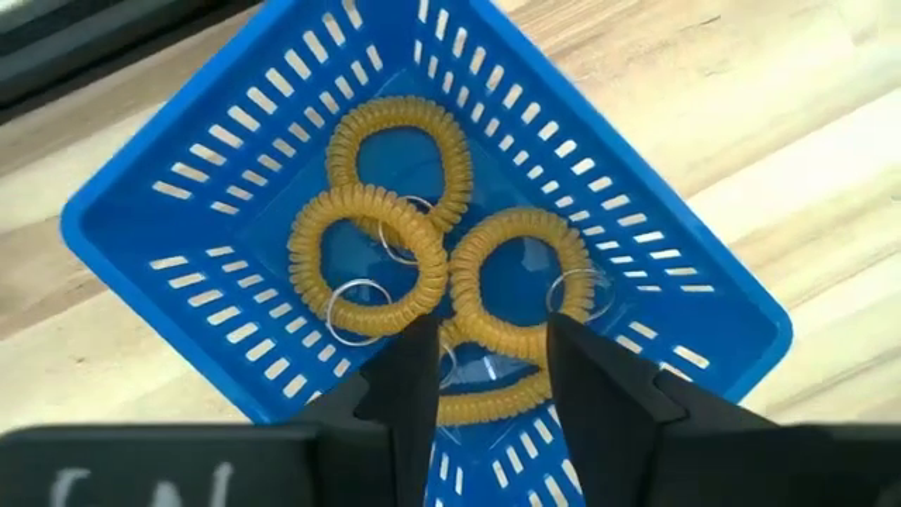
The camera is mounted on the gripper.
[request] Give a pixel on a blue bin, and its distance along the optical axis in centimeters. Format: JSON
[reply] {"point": [662, 275], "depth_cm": 14.0}
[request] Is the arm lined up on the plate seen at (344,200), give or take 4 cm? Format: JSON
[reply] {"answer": null}
